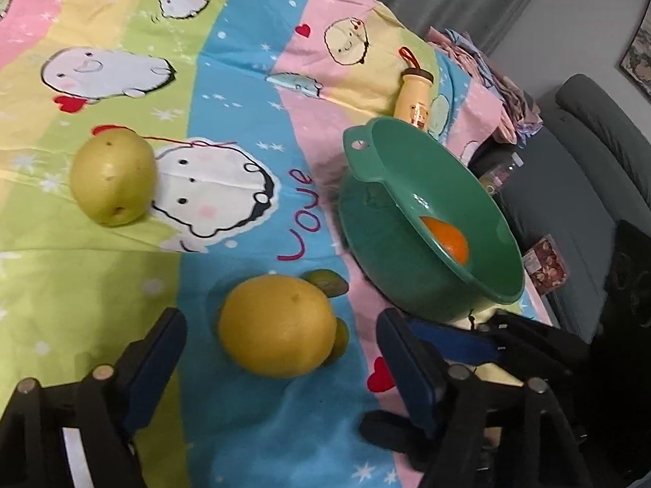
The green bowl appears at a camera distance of 314 millimeters.
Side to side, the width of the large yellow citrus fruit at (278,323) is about 54 millimeters.
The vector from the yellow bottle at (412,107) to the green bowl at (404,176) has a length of 244 millimeters.
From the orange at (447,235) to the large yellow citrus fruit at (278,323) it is 171 millimeters.
